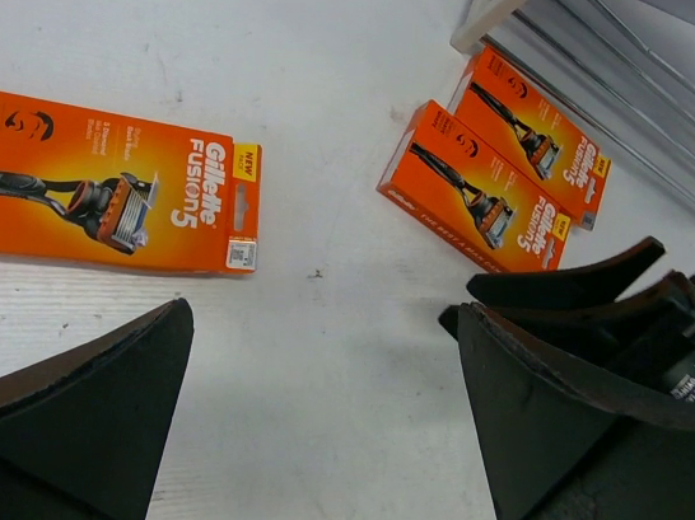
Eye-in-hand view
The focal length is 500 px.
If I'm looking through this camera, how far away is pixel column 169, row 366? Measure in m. 0.131
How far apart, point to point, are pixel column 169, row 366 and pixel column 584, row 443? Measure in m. 0.100
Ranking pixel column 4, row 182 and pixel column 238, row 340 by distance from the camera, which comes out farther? pixel column 238, row 340
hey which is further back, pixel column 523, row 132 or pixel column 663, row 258 pixel column 663, row 258
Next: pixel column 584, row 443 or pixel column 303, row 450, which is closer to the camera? pixel column 584, row 443
